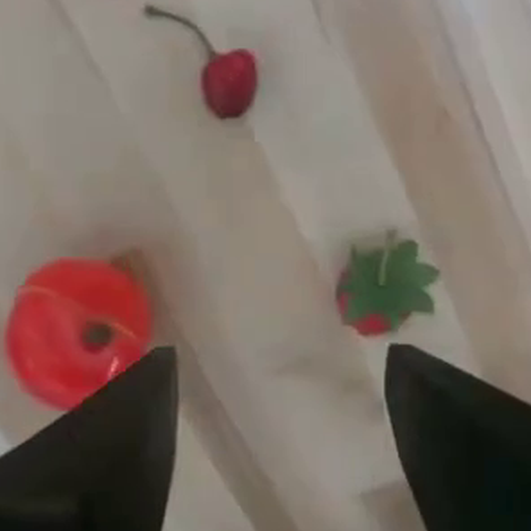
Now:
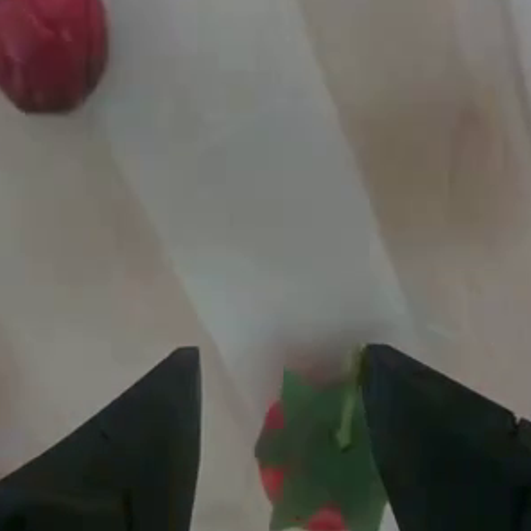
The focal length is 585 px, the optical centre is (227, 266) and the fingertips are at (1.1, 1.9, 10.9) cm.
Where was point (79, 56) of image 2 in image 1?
[246, 92]
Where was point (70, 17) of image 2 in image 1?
[244, 74]
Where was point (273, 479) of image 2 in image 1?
[340, 302]
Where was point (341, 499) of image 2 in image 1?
[380, 312]
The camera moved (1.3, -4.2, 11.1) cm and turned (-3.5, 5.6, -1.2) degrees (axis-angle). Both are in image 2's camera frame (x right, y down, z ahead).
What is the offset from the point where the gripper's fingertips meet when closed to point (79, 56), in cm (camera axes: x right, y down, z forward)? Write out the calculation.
Match in image 1: (246, 92)
Lens distortion: small
Without the rotation = (246, 92) rotated by (3.5, -5.6, 1.2) degrees = (193, 52)
Shift in x = 193 − 79 = 114 px
Pixels from centre = 193 − 227 = -34 px
Depth = (focal length × move right − pixels from centre × move ahead) ÷ shift = (585 × 1.3 − (-34) × 11.1) ÷ 114 = (760.5 − (-377.4)) ÷ 114 = 1137.9 ÷ 114 = 10.0 cm
Right of the camera = (x − centre x) × depth ÷ focal length = (79 − 227) × 10.0 ÷ 585 = -2.5 cm
Down from the camera = (y − centre y) × depth ÷ focal length = (56 − 266) × 10.0 ÷ 585 = -3.6 cm
From the fingertips = (right, down, depth) − fingertips = (-2.5, -3.6, 10.0) − (1.1, 1.9, 10.9) = (-3.6, -5.5, -0.9) cm
Between the fingers? no
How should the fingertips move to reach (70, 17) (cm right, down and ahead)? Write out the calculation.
Match in image 1: (244, 74)
Lens distortion: small
Without the rotation = (244, 74) rotated by (3.5, -5.6, 1.2) degrees = (191, 33)
Shift in x = 191 − 70 = 121 px
Pixels from centre = 191 − 227 = -36 px
Depth = (focal length × move right − pixels from centre × move ahead) ÷ shift = (585 × 1.3 − (-36) × 11.1) ÷ 121 = (760.5 − (-399.6)) ÷ 121 = 1160.1 ÷ 121 = 9.6 cm
Right of the camera = (x − centre x) × depth ÷ focal length = (70 − 227) × 9.6 ÷ 585 = -2.6 cm
Down from the camera = (y − centre y) × depth ÷ focal length = (17 − 266) × 9.6 ÷ 585 = -4.1 cm
From the fingertips = (right, down, depth) − fingertips = (-2.6, -4.1, 9.6) − (1.1, 1.9, 10.9) = (-3.7, -6.0, -1.3) cm
Between the fingers? no
